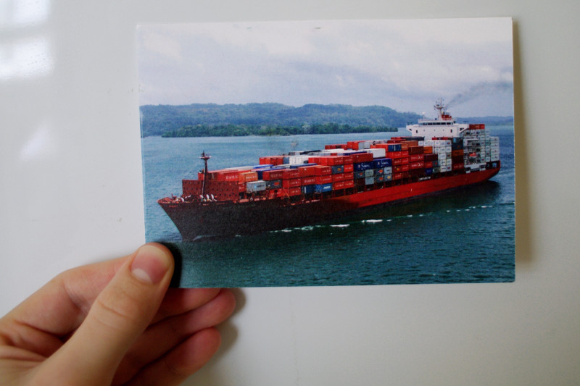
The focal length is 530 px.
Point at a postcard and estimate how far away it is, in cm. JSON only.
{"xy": [331, 150], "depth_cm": 21.3}
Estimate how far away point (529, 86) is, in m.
0.218
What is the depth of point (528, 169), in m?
0.221
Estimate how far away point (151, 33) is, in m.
0.210
